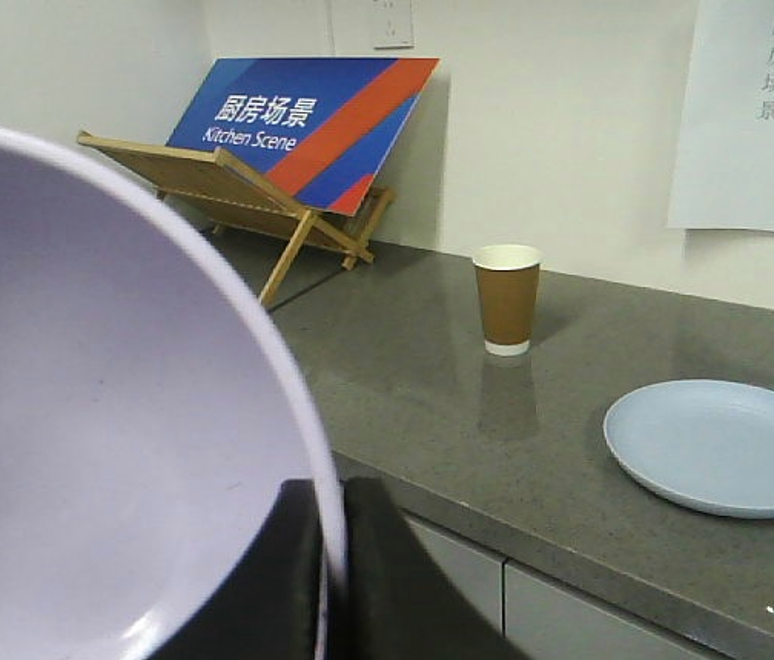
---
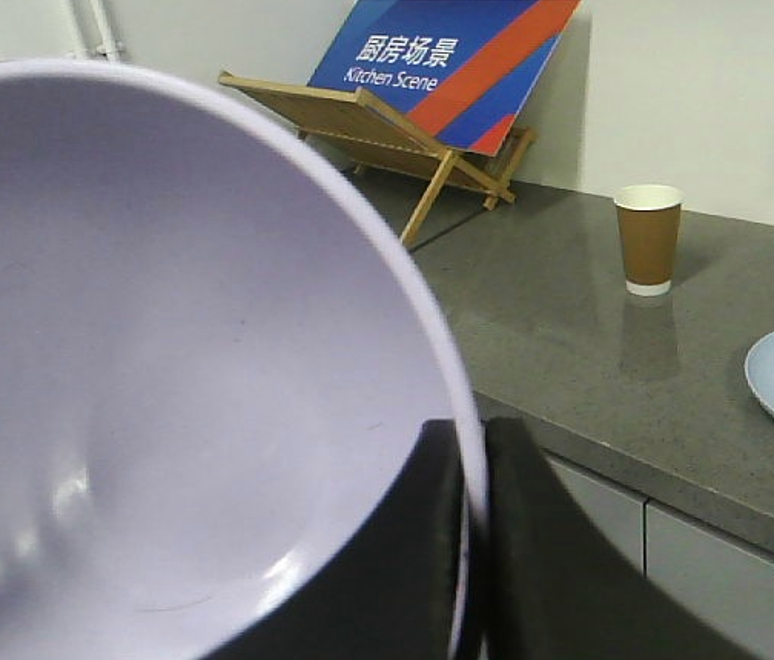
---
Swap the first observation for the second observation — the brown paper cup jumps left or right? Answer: right
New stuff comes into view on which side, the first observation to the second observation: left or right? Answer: left
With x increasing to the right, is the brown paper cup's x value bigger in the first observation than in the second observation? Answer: no
